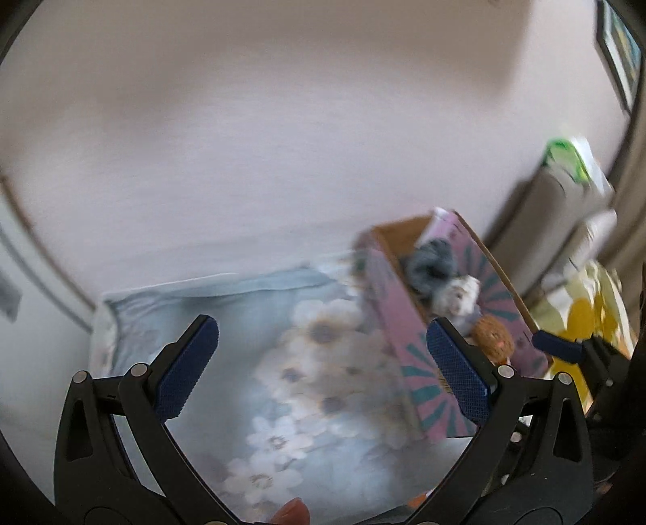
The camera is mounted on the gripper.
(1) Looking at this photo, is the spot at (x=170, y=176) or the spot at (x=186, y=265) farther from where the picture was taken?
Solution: spot at (x=186, y=265)
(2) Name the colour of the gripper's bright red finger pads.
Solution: The pads are dark blue, not red
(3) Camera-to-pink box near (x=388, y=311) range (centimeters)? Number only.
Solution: 35.6
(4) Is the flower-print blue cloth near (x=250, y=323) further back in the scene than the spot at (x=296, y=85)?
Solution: Yep.
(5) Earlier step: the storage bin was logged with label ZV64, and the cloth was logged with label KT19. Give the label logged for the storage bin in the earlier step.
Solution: ZV64
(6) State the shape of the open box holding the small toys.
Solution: Rectangular
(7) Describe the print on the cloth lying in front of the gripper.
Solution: Large white flowers
